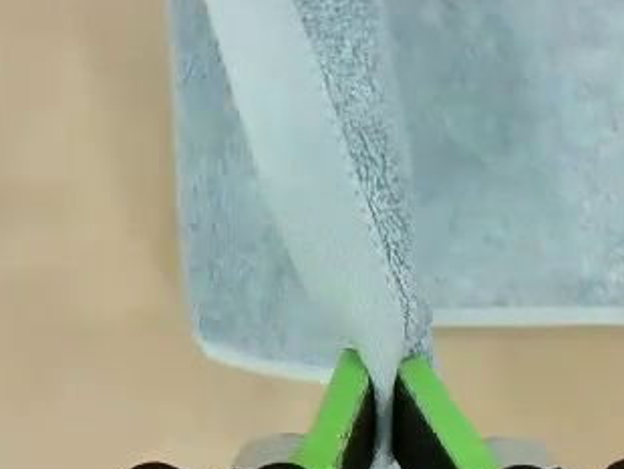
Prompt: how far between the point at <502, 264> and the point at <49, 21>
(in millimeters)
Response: 187 millimeters

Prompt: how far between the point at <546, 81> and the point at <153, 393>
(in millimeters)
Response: 191 millimeters

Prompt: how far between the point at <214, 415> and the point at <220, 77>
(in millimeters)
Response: 132 millimeters

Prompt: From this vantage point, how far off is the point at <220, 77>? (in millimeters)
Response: 242 millimeters

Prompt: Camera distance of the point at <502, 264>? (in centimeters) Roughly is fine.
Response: 25 centimeters

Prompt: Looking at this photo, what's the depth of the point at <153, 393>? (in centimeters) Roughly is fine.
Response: 29 centimeters

